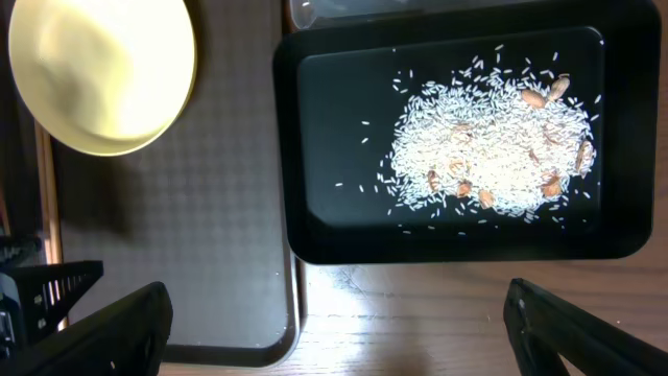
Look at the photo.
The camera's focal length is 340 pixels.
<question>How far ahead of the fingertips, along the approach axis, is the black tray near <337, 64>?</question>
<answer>23.9 cm.</answer>
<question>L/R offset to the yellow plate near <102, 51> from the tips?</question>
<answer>21.8 cm left.</answer>
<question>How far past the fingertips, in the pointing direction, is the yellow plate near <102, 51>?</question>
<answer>26.9 cm.</answer>
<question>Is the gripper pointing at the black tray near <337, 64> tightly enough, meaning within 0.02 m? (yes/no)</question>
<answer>No.</answer>
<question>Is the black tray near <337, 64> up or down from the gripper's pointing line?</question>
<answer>Up.</answer>
